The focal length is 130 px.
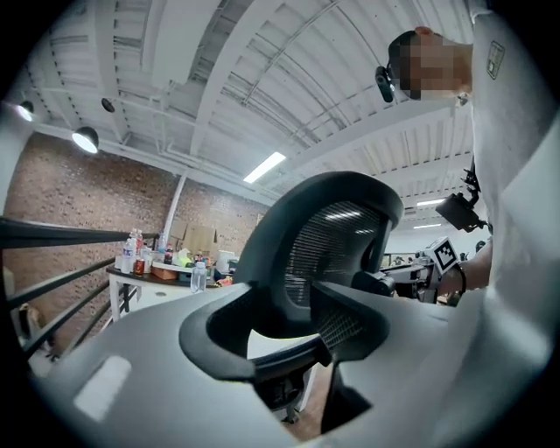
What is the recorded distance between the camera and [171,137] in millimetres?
2047

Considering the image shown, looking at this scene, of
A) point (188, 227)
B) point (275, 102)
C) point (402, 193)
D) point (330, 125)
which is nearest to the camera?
point (188, 227)

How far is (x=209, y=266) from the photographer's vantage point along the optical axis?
39.30 inches

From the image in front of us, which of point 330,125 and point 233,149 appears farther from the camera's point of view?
point 233,149

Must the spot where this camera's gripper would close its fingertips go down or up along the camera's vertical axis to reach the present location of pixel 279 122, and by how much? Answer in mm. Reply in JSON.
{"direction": "up", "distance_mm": 1627}

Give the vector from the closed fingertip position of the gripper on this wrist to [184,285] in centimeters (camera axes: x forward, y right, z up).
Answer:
(62.2, -67.7, -39.2)

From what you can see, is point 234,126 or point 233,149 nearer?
point 234,126

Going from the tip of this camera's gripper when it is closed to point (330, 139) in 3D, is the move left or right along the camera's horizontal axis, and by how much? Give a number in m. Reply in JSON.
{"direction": "right", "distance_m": 0.797}

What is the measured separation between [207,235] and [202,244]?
0.321 feet

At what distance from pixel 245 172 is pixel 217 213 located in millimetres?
1340

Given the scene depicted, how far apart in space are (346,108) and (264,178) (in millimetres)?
2428

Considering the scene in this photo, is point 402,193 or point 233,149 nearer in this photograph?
point 233,149

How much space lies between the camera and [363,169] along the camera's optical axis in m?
2.608

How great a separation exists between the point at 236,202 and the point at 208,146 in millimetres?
1542

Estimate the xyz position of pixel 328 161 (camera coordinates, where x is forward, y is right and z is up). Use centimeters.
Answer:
(259.3, 99.4, 127.0)

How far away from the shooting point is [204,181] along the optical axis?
2.866 metres

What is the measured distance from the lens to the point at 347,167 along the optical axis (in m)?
2.671

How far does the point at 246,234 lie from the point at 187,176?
2.070 meters

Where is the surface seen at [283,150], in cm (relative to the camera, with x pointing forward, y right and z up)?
(246.4, 2.4, 142.4)

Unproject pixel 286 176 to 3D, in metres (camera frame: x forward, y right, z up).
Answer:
(2.805, 0.103, 0.979)

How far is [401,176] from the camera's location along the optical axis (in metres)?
2.252

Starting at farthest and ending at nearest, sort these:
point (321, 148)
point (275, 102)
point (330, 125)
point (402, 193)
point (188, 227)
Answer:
1. point (402, 193)
2. point (321, 148)
3. point (330, 125)
4. point (275, 102)
5. point (188, 227)

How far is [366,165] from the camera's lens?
2.471 meters

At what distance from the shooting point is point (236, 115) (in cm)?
172.6

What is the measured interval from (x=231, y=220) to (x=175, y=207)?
4.442 feet

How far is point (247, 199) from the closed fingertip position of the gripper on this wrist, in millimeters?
3721

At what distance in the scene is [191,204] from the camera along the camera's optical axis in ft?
8.710
